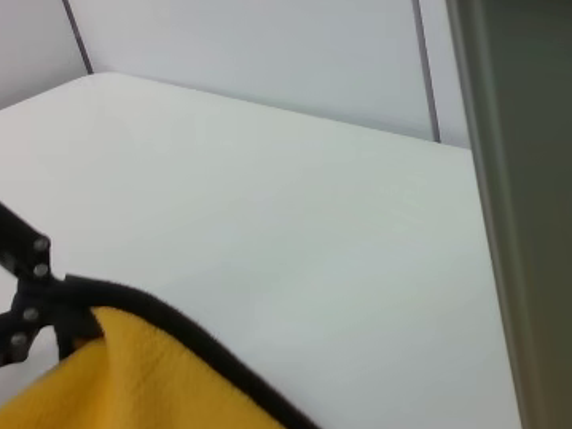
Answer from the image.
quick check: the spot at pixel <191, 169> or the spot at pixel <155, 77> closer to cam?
the spot at pixel <191, 169>

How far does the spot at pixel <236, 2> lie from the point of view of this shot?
0.656 m

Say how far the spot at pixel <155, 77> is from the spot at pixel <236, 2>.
0.143 m

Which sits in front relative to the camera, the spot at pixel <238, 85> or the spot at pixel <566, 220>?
the spot at pixel <566, 220>

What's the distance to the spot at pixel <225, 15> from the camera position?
0.671 m

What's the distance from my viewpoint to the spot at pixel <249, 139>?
0.640 m

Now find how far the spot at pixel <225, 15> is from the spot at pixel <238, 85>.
0.053 m

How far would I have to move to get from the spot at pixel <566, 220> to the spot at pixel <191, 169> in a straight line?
0.465 m

